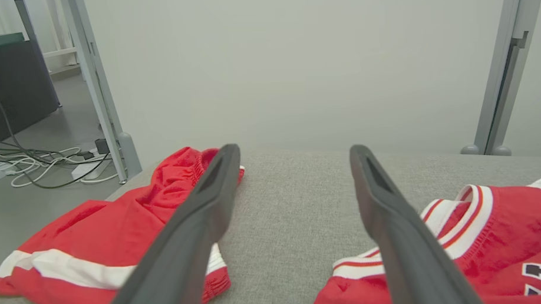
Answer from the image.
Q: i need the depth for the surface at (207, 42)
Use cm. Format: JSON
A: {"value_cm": 71.9}
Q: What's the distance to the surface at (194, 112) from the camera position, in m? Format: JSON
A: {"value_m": 0.831}
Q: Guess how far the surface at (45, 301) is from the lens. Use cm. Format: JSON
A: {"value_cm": 25.7}
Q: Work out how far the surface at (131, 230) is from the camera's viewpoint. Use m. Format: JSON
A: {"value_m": 0.261}
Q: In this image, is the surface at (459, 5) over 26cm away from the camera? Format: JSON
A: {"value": true}
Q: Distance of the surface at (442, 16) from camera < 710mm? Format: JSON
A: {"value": true}
